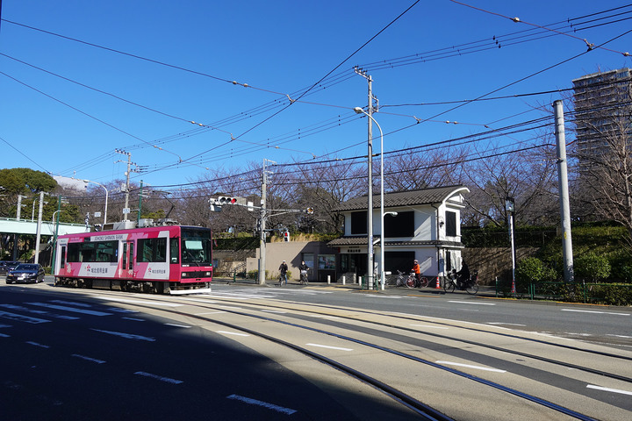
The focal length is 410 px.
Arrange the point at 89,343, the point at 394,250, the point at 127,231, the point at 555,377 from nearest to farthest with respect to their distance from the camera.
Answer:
the point at 555,377, the point at 89,343, the point at 127,231, the point at 394,250

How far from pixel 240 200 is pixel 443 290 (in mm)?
16144

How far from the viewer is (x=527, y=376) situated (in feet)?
20.8

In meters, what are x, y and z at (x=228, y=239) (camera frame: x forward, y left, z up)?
(46.84, 9.98, -3.36)

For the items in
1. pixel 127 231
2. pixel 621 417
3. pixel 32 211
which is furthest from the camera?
pixel 32 211

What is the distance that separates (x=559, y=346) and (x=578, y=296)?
37.4 feet

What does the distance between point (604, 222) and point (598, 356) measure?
908 inches

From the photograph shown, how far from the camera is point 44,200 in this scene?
6175 centimetres

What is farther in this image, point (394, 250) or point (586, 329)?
point (394, 250)

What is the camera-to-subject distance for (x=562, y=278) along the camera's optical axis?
2322 centimetres

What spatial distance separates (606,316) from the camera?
14.1 m

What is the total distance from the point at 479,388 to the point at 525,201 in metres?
30.8

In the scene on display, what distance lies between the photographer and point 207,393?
5.40 meters

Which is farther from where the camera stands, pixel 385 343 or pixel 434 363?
pixel 385 343

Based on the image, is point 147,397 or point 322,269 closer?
point 147,397

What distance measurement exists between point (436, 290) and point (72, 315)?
64.7 feet

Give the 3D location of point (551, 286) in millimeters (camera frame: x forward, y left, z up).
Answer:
(19469, -11189, -3605)

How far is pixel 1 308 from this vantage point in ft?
48.7

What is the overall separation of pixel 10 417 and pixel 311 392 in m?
3.48

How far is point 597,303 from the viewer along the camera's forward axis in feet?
58.3

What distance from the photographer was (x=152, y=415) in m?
4.64

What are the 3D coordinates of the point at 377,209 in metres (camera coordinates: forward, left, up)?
(32.31, -4.88, 0.10)

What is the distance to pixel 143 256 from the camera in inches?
825
